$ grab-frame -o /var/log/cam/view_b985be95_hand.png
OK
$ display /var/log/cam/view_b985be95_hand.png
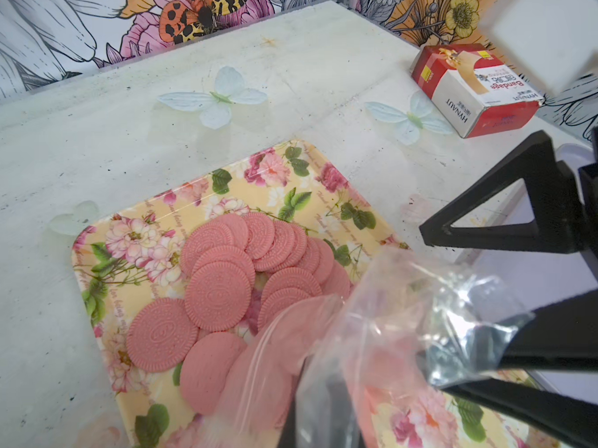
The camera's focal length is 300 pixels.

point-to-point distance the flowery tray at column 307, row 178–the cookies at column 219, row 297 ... 14 centimetres
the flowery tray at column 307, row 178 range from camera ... 30 centimetres
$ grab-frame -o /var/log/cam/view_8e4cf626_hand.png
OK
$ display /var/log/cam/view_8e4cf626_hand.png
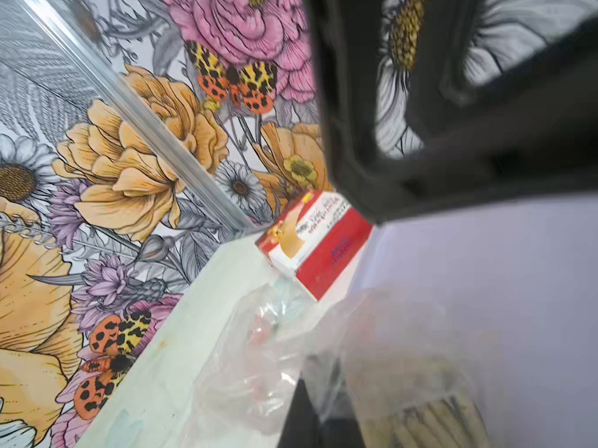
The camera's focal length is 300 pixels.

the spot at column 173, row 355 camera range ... 44 centimetres
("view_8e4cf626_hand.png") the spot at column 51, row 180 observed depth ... 51 centimetres
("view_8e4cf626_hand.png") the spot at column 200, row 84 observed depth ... 50 centimetres
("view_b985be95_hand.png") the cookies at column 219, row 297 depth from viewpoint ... 22 centimetres
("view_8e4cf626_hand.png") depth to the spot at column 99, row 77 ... 56 centimetres
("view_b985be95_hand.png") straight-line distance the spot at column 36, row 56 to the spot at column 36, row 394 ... 33 centimetres
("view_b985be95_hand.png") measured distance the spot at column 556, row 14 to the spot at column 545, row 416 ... 12 centimetres
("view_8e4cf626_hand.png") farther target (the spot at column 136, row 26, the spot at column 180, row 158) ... the spot at column 180, row 158
